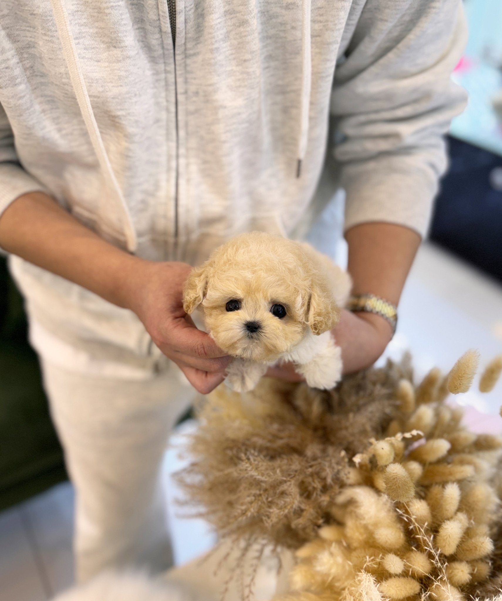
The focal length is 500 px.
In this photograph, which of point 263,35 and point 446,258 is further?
point 446,258

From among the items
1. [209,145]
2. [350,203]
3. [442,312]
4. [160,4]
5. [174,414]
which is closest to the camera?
[160,4]

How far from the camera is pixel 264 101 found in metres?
0.66

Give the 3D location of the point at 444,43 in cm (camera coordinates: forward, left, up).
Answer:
(68, -26, 35)

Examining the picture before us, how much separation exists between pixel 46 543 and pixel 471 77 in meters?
2.56

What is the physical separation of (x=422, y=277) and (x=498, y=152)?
60 centimetres

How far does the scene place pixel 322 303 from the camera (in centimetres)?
48

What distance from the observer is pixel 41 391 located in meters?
1.23

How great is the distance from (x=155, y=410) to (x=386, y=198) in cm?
53

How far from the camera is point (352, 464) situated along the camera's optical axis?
0.61m

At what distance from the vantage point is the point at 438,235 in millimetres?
2426

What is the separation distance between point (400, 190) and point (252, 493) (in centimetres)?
46

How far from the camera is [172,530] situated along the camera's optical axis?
1.43 meters

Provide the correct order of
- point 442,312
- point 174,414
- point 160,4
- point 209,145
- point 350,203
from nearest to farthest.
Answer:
point 160,4
point 209,145
point 350,203
point 174,414
point 442,312

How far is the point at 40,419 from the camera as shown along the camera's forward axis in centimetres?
124

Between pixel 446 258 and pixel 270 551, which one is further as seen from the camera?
pixel 446 258

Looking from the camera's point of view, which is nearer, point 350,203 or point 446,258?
point 350,203

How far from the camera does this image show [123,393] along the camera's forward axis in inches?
34.0

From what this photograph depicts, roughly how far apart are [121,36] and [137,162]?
5.7 inches

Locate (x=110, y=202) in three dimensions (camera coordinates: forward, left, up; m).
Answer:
(0.68, 0.19, 0.13)

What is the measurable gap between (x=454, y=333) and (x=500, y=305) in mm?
300

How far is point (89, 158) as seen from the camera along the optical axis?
660 millimetres

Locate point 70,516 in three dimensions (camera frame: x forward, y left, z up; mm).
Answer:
(1465, 524, -629)
